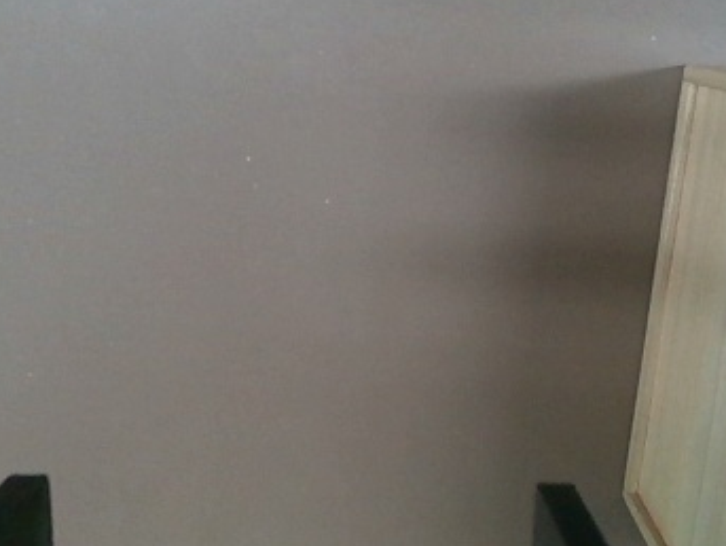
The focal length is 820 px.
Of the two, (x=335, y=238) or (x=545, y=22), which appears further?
(x=335, y=238)

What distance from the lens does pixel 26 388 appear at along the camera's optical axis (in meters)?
0.661

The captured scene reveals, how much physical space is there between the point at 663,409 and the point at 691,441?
0.059 m

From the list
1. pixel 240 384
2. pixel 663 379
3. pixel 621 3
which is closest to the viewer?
pixel 621 3

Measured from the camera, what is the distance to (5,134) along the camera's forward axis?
1.961 feet

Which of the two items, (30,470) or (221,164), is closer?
(221,164)

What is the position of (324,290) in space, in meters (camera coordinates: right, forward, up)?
(-0.030, 0.633, -0.013)

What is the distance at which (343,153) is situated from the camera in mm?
600

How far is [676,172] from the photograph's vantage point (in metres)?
0.594

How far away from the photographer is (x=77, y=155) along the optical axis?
0.602 meters

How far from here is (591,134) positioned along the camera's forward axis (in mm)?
594

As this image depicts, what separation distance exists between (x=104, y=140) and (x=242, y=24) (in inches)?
5.29

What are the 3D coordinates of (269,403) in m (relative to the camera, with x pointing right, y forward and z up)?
(-0.075, 0.662, -0.103)

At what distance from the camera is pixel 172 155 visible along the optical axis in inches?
23.69

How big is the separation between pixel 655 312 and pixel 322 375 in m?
0.259

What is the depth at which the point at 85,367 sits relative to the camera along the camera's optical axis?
0.654m

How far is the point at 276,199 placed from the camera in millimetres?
611

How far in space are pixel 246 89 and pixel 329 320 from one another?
187 mm

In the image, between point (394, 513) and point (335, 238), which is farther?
point (394, 513)

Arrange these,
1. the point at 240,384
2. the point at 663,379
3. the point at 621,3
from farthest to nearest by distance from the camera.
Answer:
the point at 240,384 → the point at 663,379 → the point at 621,3

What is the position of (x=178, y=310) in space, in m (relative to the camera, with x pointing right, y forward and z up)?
(-0.143, 0.639, -0.028)

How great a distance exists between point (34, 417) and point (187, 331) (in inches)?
5.92

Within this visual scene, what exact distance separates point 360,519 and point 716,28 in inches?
18.42
